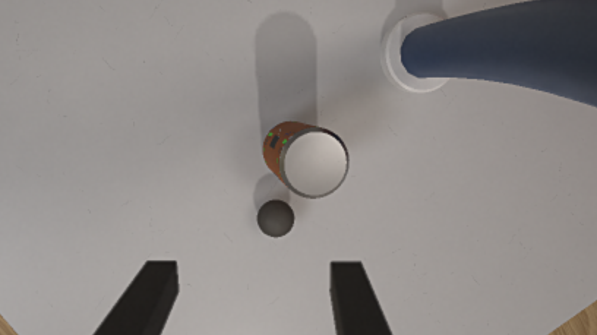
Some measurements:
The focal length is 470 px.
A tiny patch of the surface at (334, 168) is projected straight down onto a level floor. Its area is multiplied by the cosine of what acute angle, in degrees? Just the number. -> 0
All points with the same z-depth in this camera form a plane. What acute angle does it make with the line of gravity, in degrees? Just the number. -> 75
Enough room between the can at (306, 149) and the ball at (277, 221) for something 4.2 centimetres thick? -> No.
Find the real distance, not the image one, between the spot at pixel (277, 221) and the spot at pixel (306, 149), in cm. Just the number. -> 11.8
